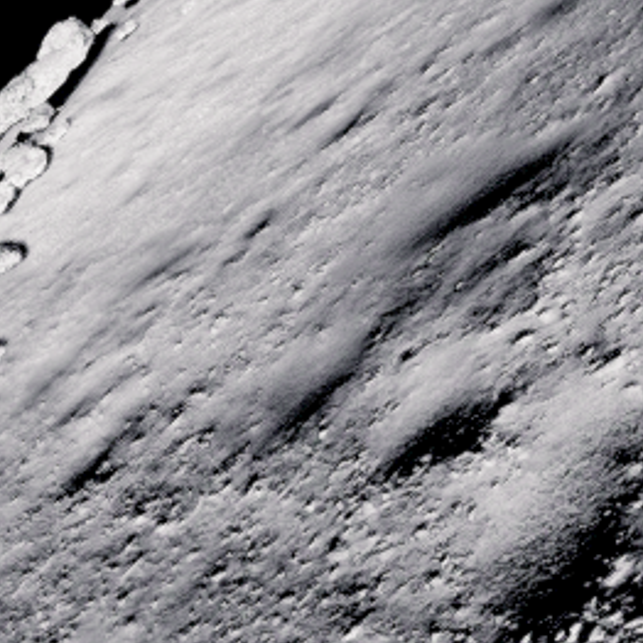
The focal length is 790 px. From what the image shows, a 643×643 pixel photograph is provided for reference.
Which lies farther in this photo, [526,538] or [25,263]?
[25,263]

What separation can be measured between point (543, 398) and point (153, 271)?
5.62 meters

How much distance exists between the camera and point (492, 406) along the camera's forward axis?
11.9 ft

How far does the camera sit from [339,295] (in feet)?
18.0

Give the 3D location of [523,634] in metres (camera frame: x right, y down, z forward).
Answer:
(0.68, 1.08, 2.68)

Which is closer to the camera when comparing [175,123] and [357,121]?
[357,121]

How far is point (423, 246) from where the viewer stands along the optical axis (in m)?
5.19

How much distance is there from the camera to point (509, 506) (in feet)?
10.3

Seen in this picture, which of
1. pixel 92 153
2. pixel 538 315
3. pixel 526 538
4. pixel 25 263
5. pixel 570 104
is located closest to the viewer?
pixel 526 538

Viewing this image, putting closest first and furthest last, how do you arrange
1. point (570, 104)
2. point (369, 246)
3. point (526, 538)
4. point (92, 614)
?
point (526, 538), point (92, 614), point (570, 104), point (369, 246)

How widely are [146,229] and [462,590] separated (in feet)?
24.2

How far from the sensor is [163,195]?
10.1m

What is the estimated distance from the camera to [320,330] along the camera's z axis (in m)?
5.31

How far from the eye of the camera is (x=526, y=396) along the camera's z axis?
352 centimetres

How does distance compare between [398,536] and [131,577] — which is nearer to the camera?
[398,536]

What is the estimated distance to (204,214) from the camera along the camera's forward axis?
338 inches

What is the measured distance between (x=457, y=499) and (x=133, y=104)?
37.3 feet

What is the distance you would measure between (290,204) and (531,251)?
3.37 m

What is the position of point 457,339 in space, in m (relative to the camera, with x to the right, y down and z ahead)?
(0.68, 0.11, 4.15)

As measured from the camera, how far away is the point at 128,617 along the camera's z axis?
4184mm

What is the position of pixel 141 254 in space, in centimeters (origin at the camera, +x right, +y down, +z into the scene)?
(-210, -75, 897)

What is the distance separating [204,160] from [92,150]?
3677 millimetres

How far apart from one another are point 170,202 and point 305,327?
4801 millimetres
